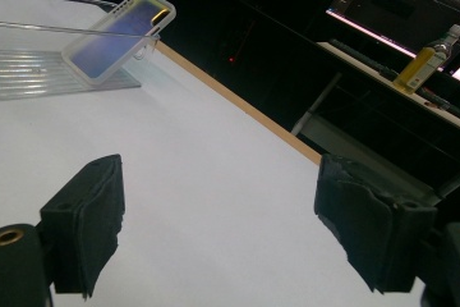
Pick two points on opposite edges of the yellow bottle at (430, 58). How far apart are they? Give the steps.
Physical size ≈ 8.0 cm
Edges: (421, 50), (438, 65)
Size in the image = sqrt((438 - 421)^2 + (65 - 50)^2) = 23 px
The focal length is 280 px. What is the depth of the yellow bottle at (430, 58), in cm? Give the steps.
Distance = focal length * physical size / size in the image = 280 * 8.0 / 23 = 97.4 cm
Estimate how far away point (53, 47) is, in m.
0.366
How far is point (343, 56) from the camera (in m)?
1.136
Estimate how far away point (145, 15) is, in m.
0.365
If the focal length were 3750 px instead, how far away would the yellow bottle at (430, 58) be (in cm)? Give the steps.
Distance = focal length * physical size / size in the image = 3750 * 8.0 / 23 = 1304.3 cm
